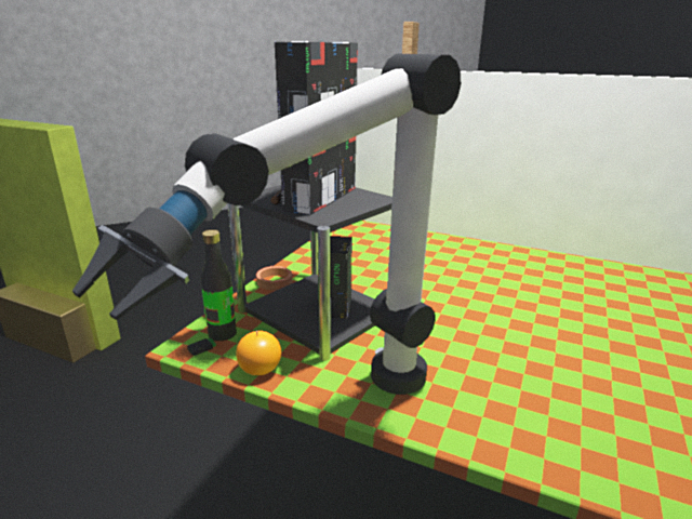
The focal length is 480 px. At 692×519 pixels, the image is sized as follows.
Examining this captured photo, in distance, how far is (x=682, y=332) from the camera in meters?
1.04

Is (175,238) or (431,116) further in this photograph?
(431,116)

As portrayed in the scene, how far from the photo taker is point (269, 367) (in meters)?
0.87

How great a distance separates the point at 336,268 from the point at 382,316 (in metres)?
0.22

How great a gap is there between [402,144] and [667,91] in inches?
35.63

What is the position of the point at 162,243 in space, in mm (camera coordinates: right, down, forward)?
(-201, -17, 520)

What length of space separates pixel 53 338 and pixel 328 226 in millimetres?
2082

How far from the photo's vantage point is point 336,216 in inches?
34.88

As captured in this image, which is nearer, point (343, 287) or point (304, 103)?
point (304, 103)

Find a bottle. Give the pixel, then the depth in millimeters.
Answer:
(217,291), 947 millimeters

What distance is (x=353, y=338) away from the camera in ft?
3.28

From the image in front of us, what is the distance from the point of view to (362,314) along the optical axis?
107.2 centimetres

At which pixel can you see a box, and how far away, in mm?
(302, 89), 802 mm

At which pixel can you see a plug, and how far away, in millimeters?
[201,346], 953 millimeters

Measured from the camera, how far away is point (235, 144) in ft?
1.88

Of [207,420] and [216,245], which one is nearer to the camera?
[216,245]

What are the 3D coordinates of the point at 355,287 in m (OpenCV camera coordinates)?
(0.024, 0.071, 1.221)

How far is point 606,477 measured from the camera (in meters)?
0.69

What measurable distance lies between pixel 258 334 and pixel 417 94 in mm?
506

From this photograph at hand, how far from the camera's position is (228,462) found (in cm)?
178.5
